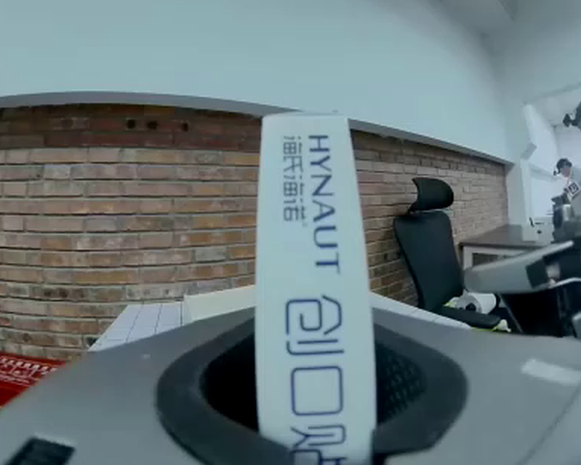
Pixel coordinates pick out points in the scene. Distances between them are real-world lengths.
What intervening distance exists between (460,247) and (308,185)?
72.19 inches

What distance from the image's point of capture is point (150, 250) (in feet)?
2.419

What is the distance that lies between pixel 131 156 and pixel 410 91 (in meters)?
1.380

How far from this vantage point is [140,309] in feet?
2.249

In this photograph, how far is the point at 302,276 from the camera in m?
0.076

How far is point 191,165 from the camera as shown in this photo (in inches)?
30.34

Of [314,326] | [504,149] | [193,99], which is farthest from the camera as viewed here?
[504,149]

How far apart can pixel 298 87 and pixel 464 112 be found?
140.4cm

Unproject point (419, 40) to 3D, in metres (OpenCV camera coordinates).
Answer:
(0.883, -1.273, 1.080)

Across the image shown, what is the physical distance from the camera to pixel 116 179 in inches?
26.46

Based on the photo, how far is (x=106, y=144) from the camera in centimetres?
64.6

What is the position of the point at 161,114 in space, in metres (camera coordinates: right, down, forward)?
(-0.482, -0.419, 0.707)

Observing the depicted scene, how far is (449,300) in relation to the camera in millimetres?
1097

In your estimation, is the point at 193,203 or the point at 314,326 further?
the point at 193,203

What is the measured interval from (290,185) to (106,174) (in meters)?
0.873

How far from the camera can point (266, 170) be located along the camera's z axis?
0.278 feet

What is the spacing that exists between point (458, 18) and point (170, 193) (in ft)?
10.030

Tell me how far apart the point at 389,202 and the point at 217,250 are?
0.876 m

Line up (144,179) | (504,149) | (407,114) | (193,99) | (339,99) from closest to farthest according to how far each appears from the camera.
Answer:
(193,99), (144,179), (339,99), (407,114), (504,149)

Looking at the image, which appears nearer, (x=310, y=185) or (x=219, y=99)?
(x=310, y=185)

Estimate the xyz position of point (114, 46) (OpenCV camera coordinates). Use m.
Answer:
(-0.603, -0.591, 0.498)

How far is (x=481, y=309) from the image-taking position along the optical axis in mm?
902

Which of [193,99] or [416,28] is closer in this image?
[193,99]
